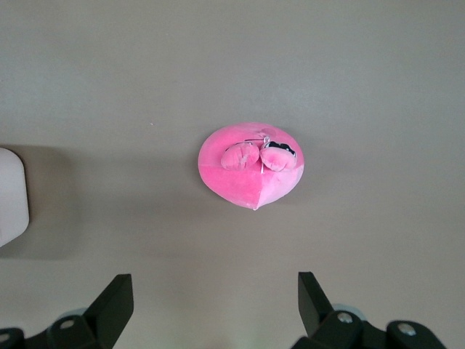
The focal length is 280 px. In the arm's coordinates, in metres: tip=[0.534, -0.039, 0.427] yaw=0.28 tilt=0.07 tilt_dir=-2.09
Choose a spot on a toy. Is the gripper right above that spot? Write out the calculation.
Toy: pixel (251, 163)
Spot straight below the gripper: (234, 183)
Gap right in the image ~ 0.025 m
Gap up in the image ~ 0.037 m
Image right, in the arm's axes = (cos(yaw), sin(yaw)) = (cos(0.28), sin(0.28)) = (0.961, 0.276)
Image up, in the arm's axes = (-sin(yaw), cos(yaw)) = (-0.276, 0.961)
Move = gap right * image right + gap up * image up = 0.025 * (0.961, 0.276) + 0.037 * (-0.276, 0.961) = (0.014, 0.042) m
Goal = tip + move = (0.534, -0.039) + (0.014, 0.042) = (0.548, 0.003) m
Distance to move = sqrt(0.014**2 + 0.042**2) = 0.044 m
Lined up (within 0.02 m)? 0.044 >= 0.02, so no
